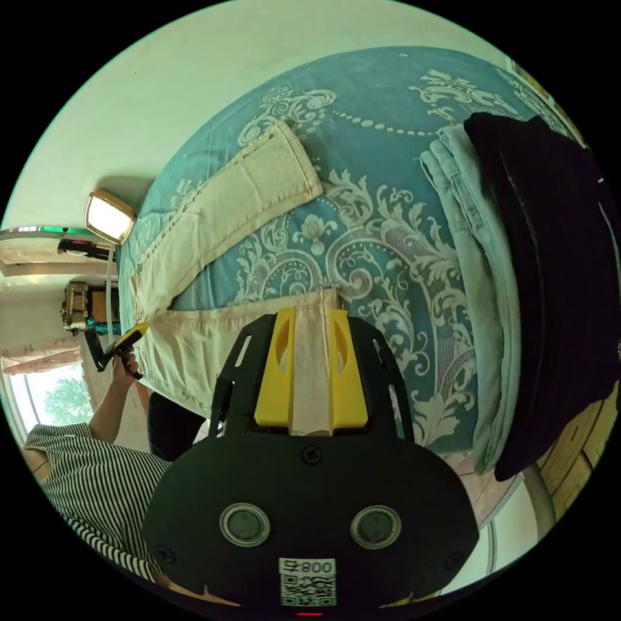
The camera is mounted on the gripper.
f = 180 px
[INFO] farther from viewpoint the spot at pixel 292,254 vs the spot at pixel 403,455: spot at pixel 292,254
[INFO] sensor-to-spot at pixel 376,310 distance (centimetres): 19.0
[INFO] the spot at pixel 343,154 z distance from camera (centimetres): 18.9
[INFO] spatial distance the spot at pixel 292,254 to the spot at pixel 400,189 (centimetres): 15.8
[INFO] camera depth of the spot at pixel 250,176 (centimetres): 25.5
